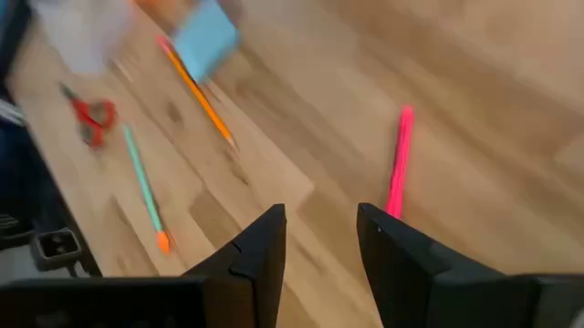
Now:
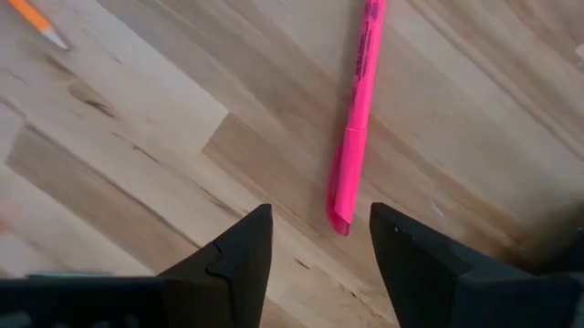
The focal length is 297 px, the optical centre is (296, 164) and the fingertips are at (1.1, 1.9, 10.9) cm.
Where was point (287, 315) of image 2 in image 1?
out of view
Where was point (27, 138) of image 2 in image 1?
[203, 197]
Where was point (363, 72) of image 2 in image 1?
[398, 164]
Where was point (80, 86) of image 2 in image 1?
[235, 166]
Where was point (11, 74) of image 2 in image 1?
[205, 160]
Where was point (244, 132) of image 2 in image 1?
[323, 201]
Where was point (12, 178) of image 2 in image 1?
[188, 219]
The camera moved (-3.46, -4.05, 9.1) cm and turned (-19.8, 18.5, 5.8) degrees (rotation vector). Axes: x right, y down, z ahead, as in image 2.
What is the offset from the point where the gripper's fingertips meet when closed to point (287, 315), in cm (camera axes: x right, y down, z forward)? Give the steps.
Match in image 1: out of view, so can't triangulate
Estimated depth ~ 21.9 cm
Right of the camera = (x - centre x) * depth / focal length = (287 - 296) * 21.9 / 297 = -0.7 cm
Down from the camera = (y - centre y) * depth / focal length = (315 - 164) * 21.9 / 297 = 11.1 cm
Offset = (right, down, depth) - fingertips = (-0.7, 11.1, 21.9) - (1.1, 1.9, 10.9) = (-1.8, 9.2, 11.0) cm
Would closing now pinch that exact spot? no
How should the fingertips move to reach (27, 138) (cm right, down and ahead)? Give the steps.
Match in image 1: (203, 197)
Lens distortion: small
With the camera's turn undone = (203, 197) rotated by (19.8, -18.5, -5.8) degrees = (77, 106)
Disparity in x = 77 - 27 = 50 px
Pixels from centre = 77 - 296 = -219 px
Depth = (focal length * move right - pixels from centre * move ahead) / disparity = (297 * (-3.46) - (-219) * 9.1) / 50 = (-1027.62 - (-1992.9)) / 50 = 965.28 / 50 = 19.3 cm
Right of the camera ~ -17.8 cm
Down from the camera ~ -1.8 cm
Offset = (right, down, depth) - fingertips = (-17.8, -1.8, 19.3) - (1.1, 1.9, 10.9) = (-18.9, -3.7, 8.4) cm
Would closing now pinch that exact spot? no
